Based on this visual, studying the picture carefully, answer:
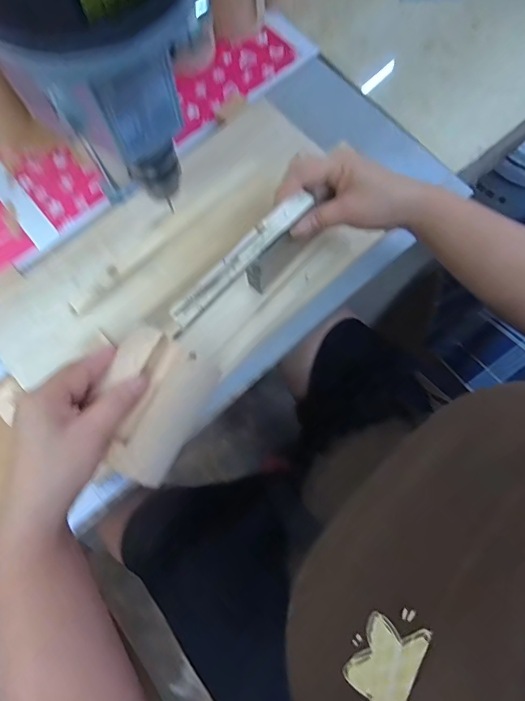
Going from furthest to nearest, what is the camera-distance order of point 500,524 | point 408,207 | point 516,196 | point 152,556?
1. point 516,196
2. point 152,556
3. point 408,207
4. point 500,524

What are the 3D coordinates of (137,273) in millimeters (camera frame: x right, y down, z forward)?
(-124, -76, 417)

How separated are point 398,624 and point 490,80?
0.576 m

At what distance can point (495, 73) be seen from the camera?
494 millimetres

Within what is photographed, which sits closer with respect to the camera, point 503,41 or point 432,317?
point 503,41

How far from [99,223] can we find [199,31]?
0.801 feet

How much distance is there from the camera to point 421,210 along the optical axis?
33.8 centimetres

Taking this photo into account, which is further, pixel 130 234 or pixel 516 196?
pixel 516 196

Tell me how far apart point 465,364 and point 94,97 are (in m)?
0.689

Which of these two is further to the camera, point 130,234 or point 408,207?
point 130,234

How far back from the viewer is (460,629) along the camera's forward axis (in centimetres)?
17.1

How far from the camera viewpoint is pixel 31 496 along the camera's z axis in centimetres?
23.4

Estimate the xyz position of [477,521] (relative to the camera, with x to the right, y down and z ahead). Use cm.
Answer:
(10.0, 8.0, 19.5)

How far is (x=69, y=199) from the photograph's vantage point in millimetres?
481

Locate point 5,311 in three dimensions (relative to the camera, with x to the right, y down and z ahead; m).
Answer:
(-0.254, -0.039, 0.415)

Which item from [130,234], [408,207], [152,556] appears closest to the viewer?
[408,207]

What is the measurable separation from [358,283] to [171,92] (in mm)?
281

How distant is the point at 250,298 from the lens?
40.3 centimetres

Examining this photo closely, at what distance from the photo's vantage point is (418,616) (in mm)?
190

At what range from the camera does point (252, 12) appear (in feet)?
1.657

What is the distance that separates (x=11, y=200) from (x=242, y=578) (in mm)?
504

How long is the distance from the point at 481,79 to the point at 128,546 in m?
0.725

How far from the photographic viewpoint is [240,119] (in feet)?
1.487
